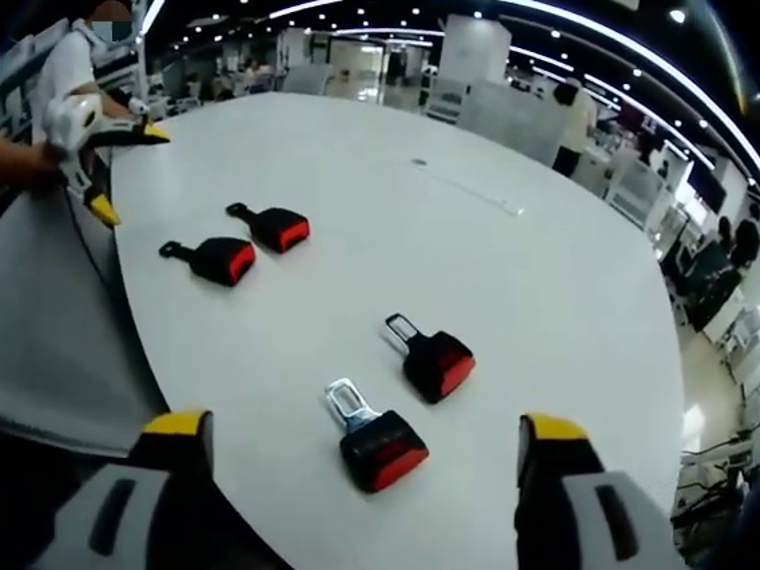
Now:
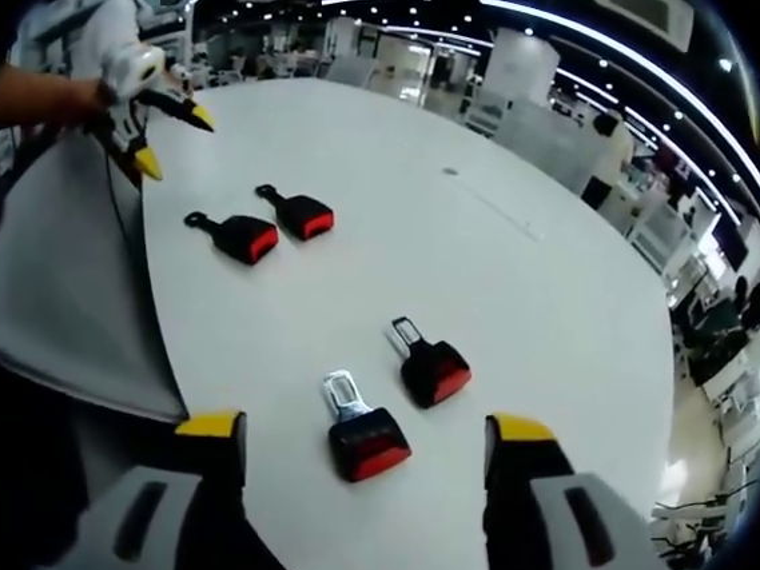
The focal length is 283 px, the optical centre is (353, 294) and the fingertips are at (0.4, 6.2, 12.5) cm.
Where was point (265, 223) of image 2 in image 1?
[240, 241]
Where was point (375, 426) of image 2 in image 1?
[388, 431]
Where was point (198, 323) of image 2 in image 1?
[186, 353]
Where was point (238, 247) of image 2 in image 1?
[216, 270]
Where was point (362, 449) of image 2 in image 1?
[378, 457]
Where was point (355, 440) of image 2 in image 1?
[369, 448]
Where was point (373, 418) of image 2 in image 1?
[383, 423]
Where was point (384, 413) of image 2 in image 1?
[393, 415]
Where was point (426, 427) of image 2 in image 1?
[438, 423]
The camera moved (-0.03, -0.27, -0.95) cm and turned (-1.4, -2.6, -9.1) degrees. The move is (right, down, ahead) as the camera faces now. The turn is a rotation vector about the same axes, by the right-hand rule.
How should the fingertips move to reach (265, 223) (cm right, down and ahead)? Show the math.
In image 1: (240, 241)
Lens distortion: small
Corrected for the turn = (240, 241) rotated by (1.4, 2.6, 9.1) degrees = (264, 219)
Parallax in y = 219 - 223 = -4 px, too small to triangulate
Estimated depth ≈ 30.8 cm
Right of the camera ≈ -10.1 cm
Down from the camera ≈ -8.1 cm
From the fingertips = (right, down, depth) - fingertips = (-10.1, -8.1, 30.8) - (0.4, 6.2, 12.5) = (-10.5, -14.3, 18.3) cm
Would the fingertips close on that exact spot? no
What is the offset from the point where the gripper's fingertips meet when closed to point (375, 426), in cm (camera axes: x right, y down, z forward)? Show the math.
In image 1: (388, 431)
Lens distortion: small
Corrected for the turn = (388, 431) rotated by (1.4, 2.6, 9.1) degrees = (379, 428)
Parallax in x = 379 - 375 = 4 px, too small to triangulate
Estimated depth ≈ 18.1 cm
Right of the camera ≈ 1.6 cm
Down from the camera ≈ 9.2 cm
From the fingertips = (right, down, depth) - fingertips = (1.6, 9.2, 18.1) - (0.4, 6.2, 12.5) = (1.2, 3.0, 5.6) cm
Would the fingertips close on that exact spot? no
